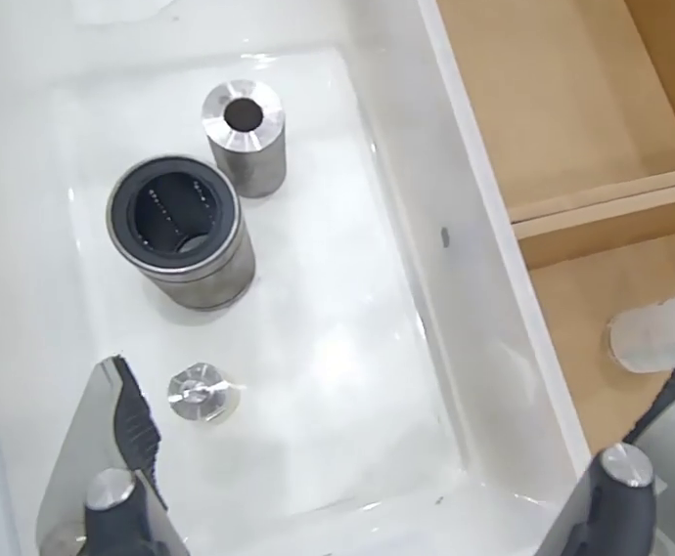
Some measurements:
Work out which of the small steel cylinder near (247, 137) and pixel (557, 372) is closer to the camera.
Pixel (557, 372).

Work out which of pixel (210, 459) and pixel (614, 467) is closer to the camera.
Pixel (614, 467).

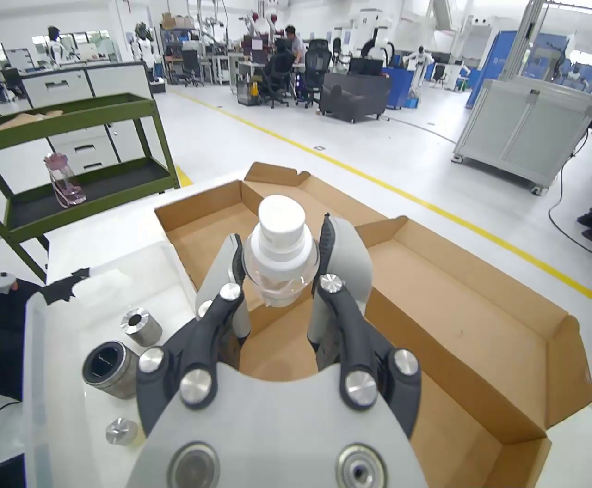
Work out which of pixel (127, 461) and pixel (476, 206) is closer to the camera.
Pixel (127, 461).

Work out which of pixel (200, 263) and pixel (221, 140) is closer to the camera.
Pixel (200, 263).

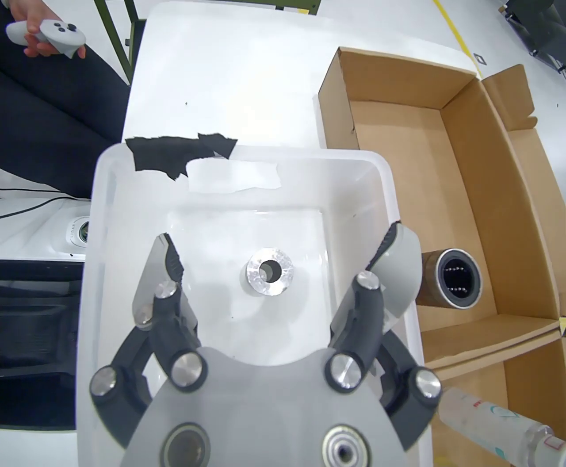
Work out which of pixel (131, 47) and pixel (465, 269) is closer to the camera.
Pixel (465, 269).

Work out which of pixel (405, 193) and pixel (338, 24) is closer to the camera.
Pixel (405, 193).

